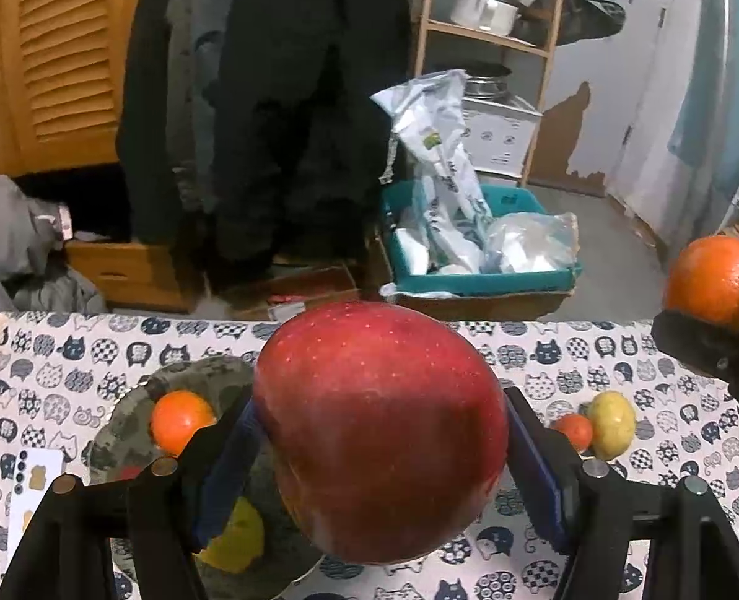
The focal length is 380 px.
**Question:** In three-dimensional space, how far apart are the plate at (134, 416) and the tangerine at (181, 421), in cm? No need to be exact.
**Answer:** 9 cm

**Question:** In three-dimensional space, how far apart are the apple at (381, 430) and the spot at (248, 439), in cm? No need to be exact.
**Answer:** 4 cm

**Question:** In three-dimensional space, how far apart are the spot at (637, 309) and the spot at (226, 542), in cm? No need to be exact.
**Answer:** 139 cm

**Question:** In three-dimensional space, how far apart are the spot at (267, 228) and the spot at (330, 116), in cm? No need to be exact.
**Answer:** 21 cm

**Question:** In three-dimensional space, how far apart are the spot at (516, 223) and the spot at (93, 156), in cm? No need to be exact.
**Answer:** 82 cm

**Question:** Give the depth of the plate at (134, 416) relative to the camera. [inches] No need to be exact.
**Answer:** 13 in

